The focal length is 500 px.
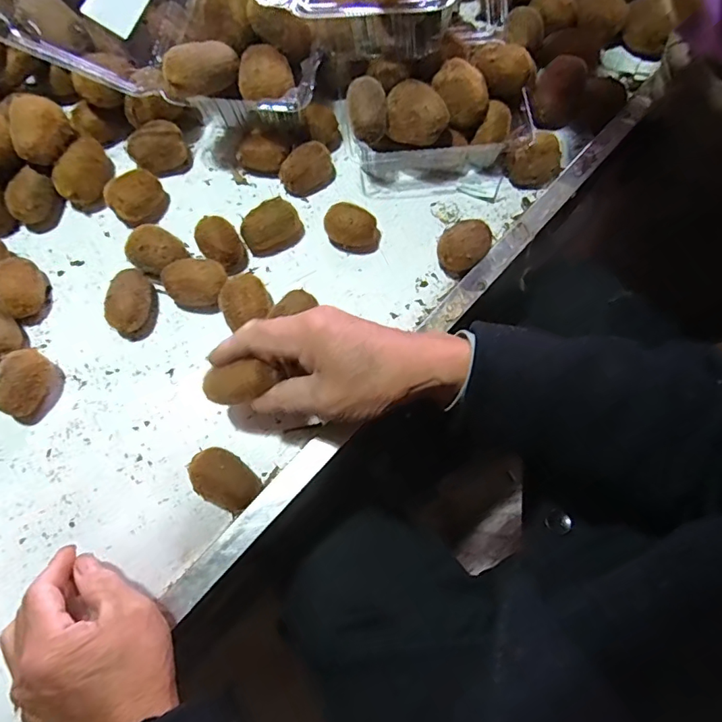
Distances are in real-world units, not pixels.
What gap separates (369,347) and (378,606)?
24.2 cm

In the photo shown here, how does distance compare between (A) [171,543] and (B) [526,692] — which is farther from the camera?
(A) [171,543]

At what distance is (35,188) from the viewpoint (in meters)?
0.452

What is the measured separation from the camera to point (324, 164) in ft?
1.548

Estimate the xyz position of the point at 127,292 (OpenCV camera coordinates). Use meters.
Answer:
(-0.198, -0.058, 0.425)

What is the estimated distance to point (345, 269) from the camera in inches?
18.30

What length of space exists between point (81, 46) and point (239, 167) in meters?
0.185

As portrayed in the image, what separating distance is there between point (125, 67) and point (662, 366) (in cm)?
52.2

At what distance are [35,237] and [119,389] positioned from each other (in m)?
0.178

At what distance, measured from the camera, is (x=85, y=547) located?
1.263 ft

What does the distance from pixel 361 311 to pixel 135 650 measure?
29.8 centimetres

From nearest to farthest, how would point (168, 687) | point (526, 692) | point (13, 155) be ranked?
point (526, 692) → point (168, 687) → point (13, 155)

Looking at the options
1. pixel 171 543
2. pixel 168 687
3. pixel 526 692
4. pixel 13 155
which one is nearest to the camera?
pixel 526 692

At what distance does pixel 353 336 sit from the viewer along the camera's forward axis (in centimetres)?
32.4

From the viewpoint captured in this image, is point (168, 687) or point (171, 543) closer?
point (168, 687)

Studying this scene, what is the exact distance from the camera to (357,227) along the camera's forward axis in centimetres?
44.3

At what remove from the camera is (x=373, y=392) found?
317 millimetres

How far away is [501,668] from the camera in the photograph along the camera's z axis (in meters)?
0.220

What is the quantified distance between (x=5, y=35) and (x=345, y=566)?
20.33 inches

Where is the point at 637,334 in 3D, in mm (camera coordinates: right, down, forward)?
(255, -25, 463)

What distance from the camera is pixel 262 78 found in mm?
420

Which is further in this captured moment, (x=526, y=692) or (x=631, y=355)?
(x=631, y=355)

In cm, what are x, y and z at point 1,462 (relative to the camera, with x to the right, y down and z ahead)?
(-29.1, 8.2, 40.6)
